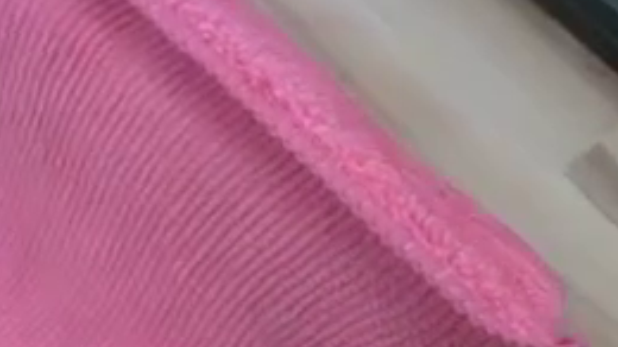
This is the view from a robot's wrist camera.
<question>What is the depth value of point (495,210)?</question>
<answer>approx. 218 mm</answer>
<question>How far back from point (146,248) is point (528,188) along the optical axis?</question>
<answer>approx. 45 mm</answer>
<question>How far into the scene is point (493,136), counting from the camera?</question>
<answer>approx. 234 mm</answer>
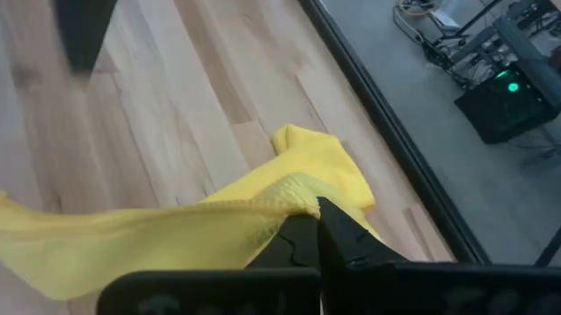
<question>What is the depth value of point (450,155)?</question>
<answer>approx. 2059 mm</answer>
<question>How far back from point (292,214) is point (443,36) along the optical axis?</question>
<answer>approx. 2678 mm</answer>
<question>How far into the scene is point (372,41), counting from the camera?</question>
<answer>approx. 2359 mm</answer>
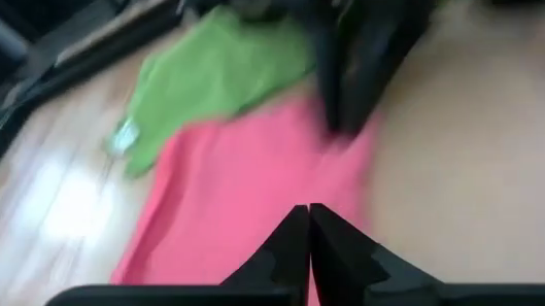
<question>What is the depth value of point (160,200)?</question>
<answer>approx. 219 mm</answer>
<question>How far back from point (274,55) is point (137,53) along the optical axis?</question>
<answer>approx. 188 mm</answer>
<question>How far into the scene is point (13,276), counting from the camera?</question>
<answer>approx. 262 mm</answer>
